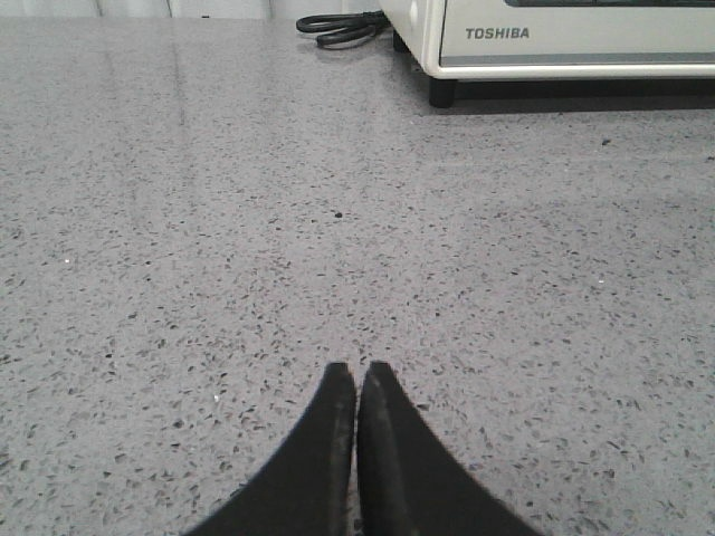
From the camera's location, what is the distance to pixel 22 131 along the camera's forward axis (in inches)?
13.27

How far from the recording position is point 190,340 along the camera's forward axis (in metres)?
0.19

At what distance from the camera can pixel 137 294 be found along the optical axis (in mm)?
213

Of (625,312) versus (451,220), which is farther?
(451,220)

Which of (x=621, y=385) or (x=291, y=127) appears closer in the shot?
(x=621, y=385)

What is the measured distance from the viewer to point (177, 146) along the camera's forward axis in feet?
1.07

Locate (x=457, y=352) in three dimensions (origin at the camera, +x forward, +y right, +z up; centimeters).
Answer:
(19.1, 3.4, -3.7)

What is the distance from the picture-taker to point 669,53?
358 mm

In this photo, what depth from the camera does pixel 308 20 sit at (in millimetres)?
545

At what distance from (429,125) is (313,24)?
0.25 meters

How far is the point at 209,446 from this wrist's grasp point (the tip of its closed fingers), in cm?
6.5

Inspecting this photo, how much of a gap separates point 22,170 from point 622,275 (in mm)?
299

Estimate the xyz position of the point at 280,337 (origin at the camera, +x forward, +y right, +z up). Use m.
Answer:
(0.195, -0.027, -0.033)

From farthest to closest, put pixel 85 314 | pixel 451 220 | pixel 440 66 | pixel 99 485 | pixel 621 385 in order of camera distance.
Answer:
pixel 440 66 → pixel 451 220 → pixel 85 314 → pixel 621 385 → pixel 99 485

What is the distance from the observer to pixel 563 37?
344 mm

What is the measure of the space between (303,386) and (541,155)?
21.4cm

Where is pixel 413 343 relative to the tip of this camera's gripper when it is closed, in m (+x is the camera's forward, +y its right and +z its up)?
(0.078, 0.020, -0.001)

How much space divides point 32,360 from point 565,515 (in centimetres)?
17.0

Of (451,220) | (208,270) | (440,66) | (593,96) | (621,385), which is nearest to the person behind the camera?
(621,385)

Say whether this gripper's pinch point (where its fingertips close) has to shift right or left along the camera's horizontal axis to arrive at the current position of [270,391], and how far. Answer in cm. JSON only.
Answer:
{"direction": "left", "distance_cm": 2.7}

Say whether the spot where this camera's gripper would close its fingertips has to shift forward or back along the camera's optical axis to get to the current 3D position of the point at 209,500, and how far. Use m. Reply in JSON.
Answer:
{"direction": "forward", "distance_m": 0.030}

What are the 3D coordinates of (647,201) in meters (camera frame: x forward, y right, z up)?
(0.277, 0.144, 0.022)

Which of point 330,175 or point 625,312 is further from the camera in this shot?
point 330,175

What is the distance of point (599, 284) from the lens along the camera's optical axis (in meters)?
0.22

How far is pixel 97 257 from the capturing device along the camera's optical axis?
23.2cm

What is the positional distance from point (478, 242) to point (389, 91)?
20.4 cm

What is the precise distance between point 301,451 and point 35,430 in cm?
12.3
